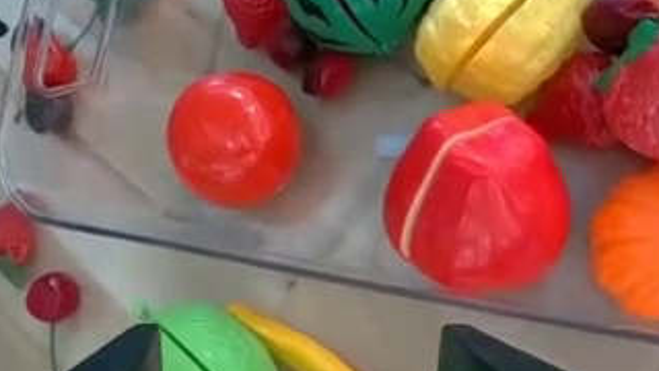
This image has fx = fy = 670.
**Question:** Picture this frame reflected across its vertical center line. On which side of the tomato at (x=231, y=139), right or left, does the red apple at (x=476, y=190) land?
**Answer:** left

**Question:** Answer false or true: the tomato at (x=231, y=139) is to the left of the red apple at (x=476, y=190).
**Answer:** true

